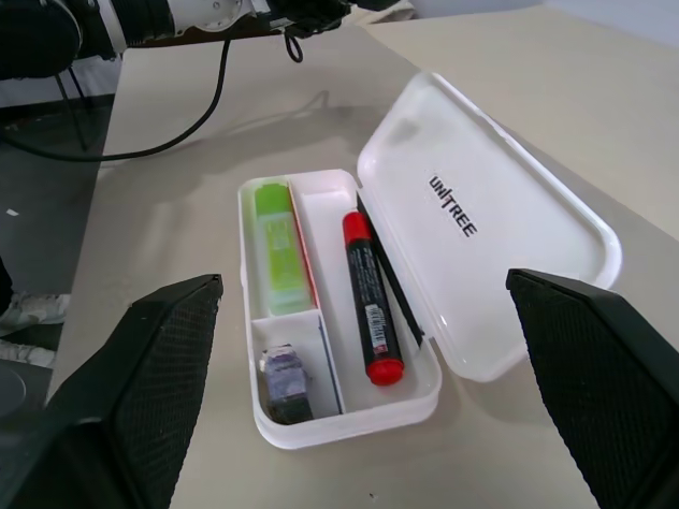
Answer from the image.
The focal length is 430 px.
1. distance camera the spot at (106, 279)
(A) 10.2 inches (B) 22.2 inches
(A) 10.2 inches
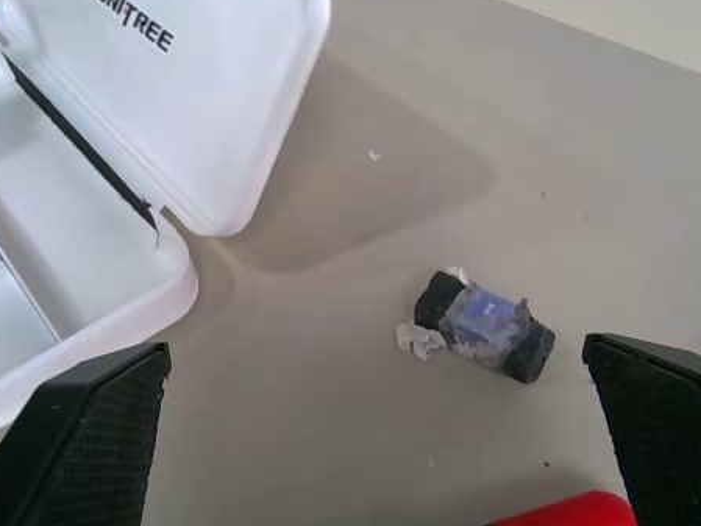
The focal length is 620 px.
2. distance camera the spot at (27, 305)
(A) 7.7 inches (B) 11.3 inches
(A) 7.7 inches
